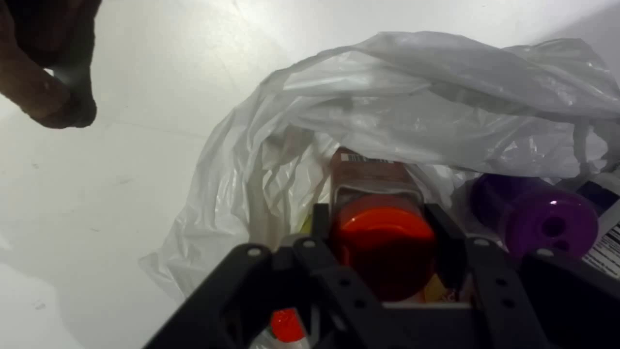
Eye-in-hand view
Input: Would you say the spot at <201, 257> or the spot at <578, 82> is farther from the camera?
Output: spot at <201, 257>
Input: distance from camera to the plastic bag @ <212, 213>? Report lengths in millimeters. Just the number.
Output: 213
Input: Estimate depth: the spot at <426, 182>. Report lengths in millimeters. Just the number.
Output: 232
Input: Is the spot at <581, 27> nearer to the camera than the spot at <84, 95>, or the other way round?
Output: spot at <581, 27>
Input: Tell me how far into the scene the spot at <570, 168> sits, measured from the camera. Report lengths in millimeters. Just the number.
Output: 212
